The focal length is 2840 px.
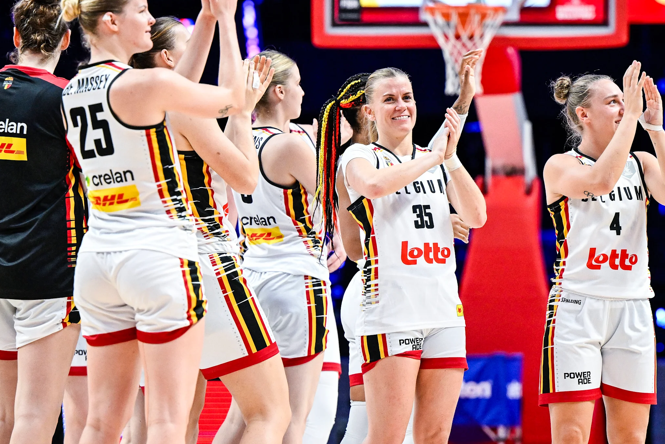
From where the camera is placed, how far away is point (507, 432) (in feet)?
59.7

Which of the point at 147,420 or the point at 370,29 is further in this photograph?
the point at 370,29

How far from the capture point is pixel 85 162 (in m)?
8.25

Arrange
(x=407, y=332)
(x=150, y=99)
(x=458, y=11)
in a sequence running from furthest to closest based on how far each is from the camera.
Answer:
(x=458, y=11) > (x=407, y=332) > (x=150, y=99)

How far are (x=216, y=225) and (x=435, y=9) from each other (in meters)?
10.0

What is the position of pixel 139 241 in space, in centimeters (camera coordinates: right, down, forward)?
(-55, 5, 811)

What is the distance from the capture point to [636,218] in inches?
389

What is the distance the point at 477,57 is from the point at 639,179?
0.84m

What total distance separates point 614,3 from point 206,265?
1038cm

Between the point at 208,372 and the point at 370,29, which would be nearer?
the point at 208,372

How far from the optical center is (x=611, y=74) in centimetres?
3800

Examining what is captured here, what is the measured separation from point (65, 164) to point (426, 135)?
26.7 meters

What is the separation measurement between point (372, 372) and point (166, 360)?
5.38ft

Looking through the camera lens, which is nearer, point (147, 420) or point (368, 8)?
point (147, 420)

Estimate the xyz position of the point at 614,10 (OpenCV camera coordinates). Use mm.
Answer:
(1859, -1395, 18668)

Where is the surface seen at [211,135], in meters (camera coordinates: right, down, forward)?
(-0.36, -0.26, 8.51)

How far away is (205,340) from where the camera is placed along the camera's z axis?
346 inches

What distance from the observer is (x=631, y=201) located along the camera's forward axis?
390 inches

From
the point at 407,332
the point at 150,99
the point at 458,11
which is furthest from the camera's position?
the point at 458,11

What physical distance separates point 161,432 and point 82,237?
1.34 meters

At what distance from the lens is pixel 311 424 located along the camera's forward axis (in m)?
11.2

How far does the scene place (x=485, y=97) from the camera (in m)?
18.8

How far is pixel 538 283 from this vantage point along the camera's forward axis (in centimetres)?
1905
